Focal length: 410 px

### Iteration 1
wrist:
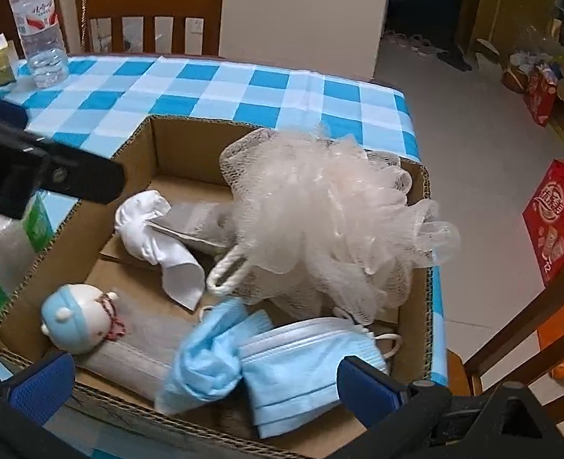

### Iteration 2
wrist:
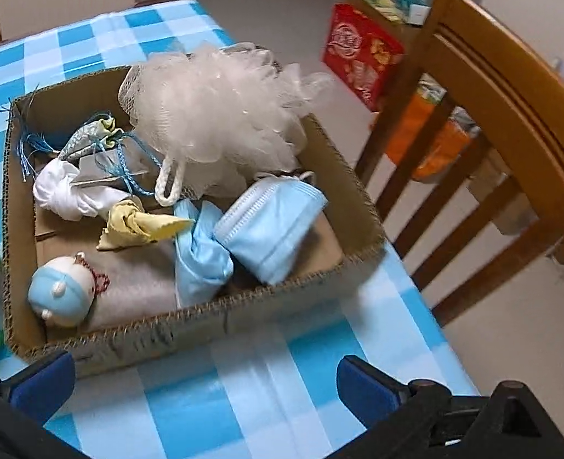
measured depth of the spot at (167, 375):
270 millimetres.
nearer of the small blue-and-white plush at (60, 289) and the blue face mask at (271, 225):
The small blue-and-white plush.
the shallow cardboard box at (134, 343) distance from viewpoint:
231 millimetres.
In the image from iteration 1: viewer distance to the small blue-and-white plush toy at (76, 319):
228 millimetres.
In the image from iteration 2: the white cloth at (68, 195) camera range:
282 millimetres.
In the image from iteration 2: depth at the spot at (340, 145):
1589 millimetres.
